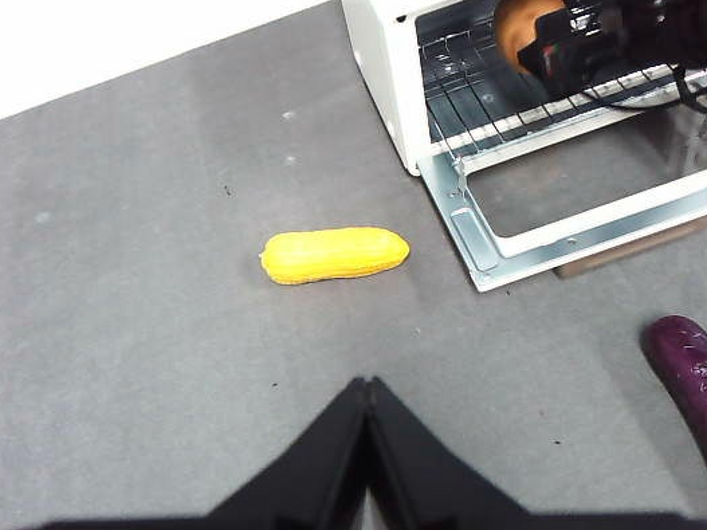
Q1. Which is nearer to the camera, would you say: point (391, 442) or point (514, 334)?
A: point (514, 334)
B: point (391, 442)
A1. B

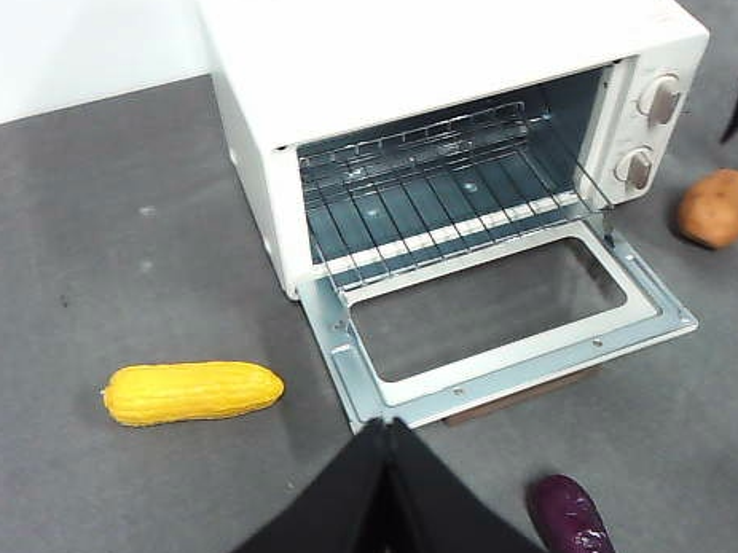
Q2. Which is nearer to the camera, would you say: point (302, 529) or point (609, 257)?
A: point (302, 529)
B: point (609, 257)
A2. A

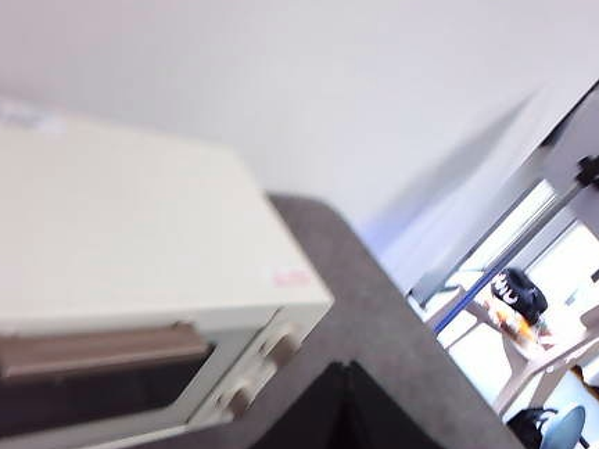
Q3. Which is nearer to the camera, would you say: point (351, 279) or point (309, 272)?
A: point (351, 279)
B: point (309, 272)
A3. B

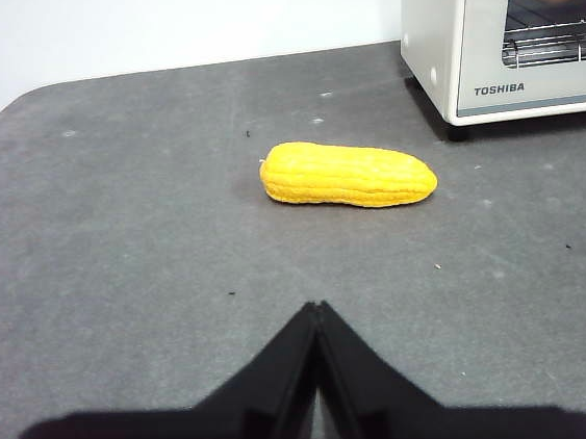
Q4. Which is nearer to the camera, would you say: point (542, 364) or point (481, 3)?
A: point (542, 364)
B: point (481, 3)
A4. A

